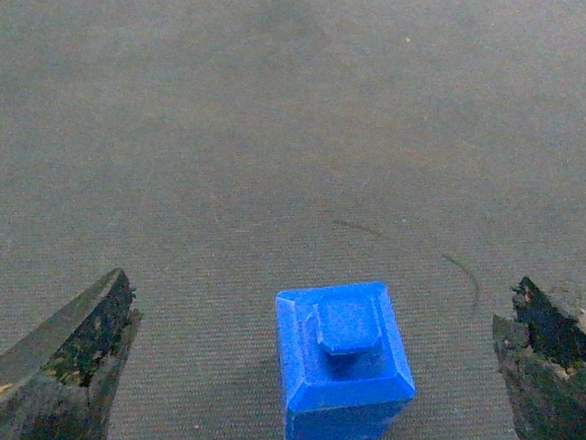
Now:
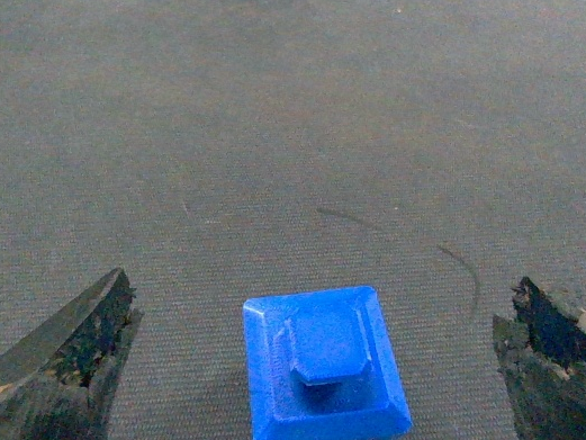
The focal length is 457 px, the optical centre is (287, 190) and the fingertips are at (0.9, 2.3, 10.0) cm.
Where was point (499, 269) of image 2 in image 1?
[498, 275]
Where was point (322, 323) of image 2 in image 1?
[343, 307]
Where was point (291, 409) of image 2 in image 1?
[318, 376]
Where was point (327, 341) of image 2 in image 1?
[347, 320]
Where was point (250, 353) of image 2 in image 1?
[282, 335]
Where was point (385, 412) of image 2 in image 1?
[393, 381]
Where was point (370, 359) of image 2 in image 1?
[381, 335]
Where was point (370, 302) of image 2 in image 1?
[382, 293]
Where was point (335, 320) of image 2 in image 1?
[354, 304]
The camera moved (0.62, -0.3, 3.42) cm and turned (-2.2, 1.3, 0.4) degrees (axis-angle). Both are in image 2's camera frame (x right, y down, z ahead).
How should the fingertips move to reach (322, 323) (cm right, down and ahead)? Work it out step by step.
In image 1: (343, 307)
Lens distortion: small
Without the rotation = (343, 307) rotated by (2.2, -1.3, -0.4) degrees = (333, 288)
Parallax in y = 288 - 323 = -35 px
Pixels from centre = 288 - 190 = 98 px
Depth = (focal length × move down - pixels from centre × move ahead) / parallax = (457 × (-0.3) - 98 × 3.42) / (-35) = (-137.1 - 335.16) / (-35) = -472.26 / (-35) = 13.5 cm
Right of the camera = (x - centre x) × depth / focal length = (322 - 287) × 13.5 / 457 = 1.0 cm
Down from the camera = (y - centre y) × depth / focal length = (323 - 190) × 13.5 / 457 = 3.9 cm
Offset = (right, down, depth) - fingertips = (1.0, 3.9, 13.5) - (0.9, 2.3, 10.0) = (0.1, 1.6, 3.5) cm
Would closing now pinch that exact spot? no
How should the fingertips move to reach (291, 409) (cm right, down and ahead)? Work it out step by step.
In image 1: (318, 376)
Lens distortion: small
Without the rotation = (318, 376) rotated by (2.2, -1.3, -0.4) degrees = (308, 355)
Parallax in y = 355 - 409 = -54 px
Pixels from centre = 355 - 190 = 165 px
Depth = (focal length × move down - pixels from centre × move ahead) / parallax = (457 × (-0.3) - 165 × 3.42) / (-54) = (-137.1 - 564.3) / (-54) = -701.4 / (-54) = 13.0 cm
Right of the camera = (x - centre x) × depth / focal length = (291 - 287) × 13.0 / 457 = 0.1 cm
Down from the camera = (y - centre y) × depth / focal length = (409 - 190) × 13.0 / 457 = 6.2 cm
Offset = (right, down, depth) - fingertips = (0.1, 6.2, 13.0) - (0.9, 2.3, 10.0) = (-0.8, 3.9, 3.0) cm
Would closing now pinch that exact spot? no
